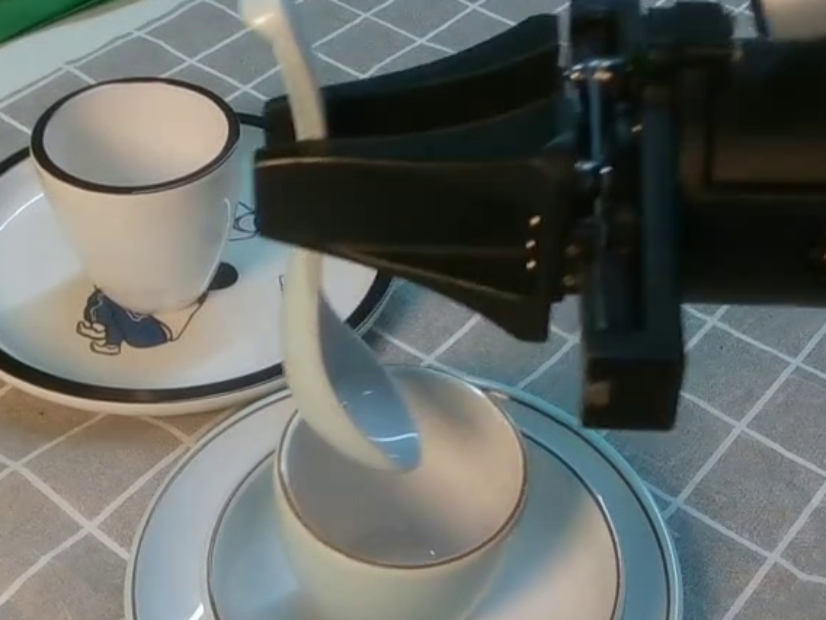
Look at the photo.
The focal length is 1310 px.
A gripper closing on the cup at (x=138, y=136) needs an opening of about 7 cm.
Of the spoon and the cup at (x=138, y=136), the one nearer the lens is the spoon.
